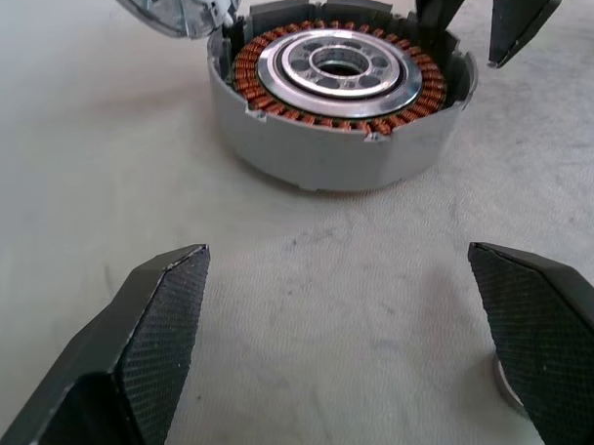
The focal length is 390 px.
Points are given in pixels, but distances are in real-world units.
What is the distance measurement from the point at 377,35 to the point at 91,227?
5.16 inches

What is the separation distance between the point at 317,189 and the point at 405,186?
3.1 cm

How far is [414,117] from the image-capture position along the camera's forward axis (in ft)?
0.418

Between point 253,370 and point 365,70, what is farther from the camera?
point 365,70

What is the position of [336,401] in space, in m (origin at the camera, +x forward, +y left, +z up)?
(0.089, -0.009, -0.042)

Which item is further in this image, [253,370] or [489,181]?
[489,181]

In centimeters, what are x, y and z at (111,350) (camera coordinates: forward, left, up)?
(5.8, 2.8, -2.0)

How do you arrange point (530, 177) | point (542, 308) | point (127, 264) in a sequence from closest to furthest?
point (542, 308), point (127, 264), point (530, 177)

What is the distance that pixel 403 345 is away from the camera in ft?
0.323

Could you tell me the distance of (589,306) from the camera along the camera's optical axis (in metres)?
0.065

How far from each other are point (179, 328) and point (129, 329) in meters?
0.020

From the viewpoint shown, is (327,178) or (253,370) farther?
(327,178)

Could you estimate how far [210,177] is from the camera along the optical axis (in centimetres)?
13.1

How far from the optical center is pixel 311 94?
0.429ft

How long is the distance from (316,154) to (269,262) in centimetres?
3.5

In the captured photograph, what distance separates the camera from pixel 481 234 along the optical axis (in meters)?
0.122

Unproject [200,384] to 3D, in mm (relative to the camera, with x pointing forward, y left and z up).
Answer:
(90, 22, -38)

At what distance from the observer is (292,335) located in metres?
0.099

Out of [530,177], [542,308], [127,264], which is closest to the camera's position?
[542,308]

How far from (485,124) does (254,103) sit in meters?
0.098

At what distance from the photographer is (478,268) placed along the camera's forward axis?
10.1 centimetres

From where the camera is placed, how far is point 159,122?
14.8 centimetres

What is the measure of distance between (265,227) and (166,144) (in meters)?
0.052
